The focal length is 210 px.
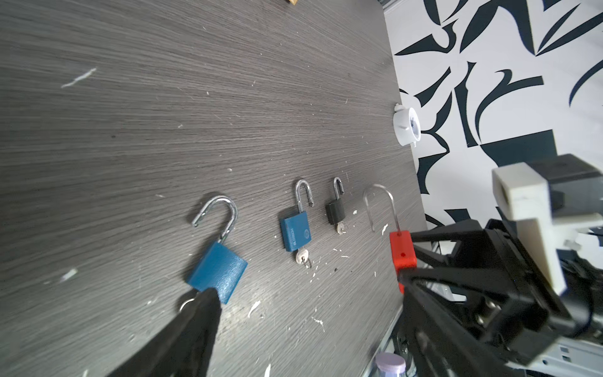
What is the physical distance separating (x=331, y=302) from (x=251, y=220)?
0.16 m

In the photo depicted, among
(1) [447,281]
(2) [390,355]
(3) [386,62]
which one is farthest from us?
(3) [386,62]

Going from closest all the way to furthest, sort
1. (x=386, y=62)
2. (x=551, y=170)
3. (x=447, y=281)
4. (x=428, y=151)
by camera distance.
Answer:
(x=551, y=170)
(x=447, y=281)
(x=386, y=62)
(x=428, y=151)

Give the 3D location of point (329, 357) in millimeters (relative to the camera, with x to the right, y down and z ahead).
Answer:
(27, 211, 268)

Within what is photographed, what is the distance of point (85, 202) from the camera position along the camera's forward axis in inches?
5.23

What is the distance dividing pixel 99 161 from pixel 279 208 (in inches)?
6.02

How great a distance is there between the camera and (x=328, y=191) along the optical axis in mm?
314

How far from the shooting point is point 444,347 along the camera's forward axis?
0.220 feet

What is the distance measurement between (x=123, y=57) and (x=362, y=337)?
0.42m

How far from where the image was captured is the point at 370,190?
41.1cm

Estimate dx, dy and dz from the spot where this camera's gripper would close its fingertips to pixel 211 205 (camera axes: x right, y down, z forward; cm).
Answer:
(-8.4, -3.0, 8.8)

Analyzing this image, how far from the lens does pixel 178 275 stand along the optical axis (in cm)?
16.3

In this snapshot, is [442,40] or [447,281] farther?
[442,40]

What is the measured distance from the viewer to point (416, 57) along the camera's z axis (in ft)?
2.13

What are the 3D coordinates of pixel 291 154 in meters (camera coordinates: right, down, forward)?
(-0.022, -0.031, 0.271)

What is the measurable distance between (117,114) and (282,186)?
0.510 ft

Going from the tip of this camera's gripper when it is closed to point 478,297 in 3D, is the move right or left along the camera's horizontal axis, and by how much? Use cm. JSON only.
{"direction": "right", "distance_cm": 14.3}

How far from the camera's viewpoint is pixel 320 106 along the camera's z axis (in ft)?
1.08

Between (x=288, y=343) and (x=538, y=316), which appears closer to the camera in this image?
(x=538, y=316)

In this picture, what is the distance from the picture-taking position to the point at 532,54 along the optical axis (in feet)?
1.62

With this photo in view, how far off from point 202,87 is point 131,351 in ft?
0.65

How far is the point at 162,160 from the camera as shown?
16.6cm

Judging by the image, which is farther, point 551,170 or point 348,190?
point 348,190

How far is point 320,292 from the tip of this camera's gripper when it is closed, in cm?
19.8

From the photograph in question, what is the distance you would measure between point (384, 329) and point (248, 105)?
40.6 cm

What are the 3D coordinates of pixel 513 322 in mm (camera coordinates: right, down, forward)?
(155, 101, 160)

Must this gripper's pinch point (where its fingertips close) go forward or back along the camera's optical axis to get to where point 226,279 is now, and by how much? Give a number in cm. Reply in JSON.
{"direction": "forward", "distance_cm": 8.0}
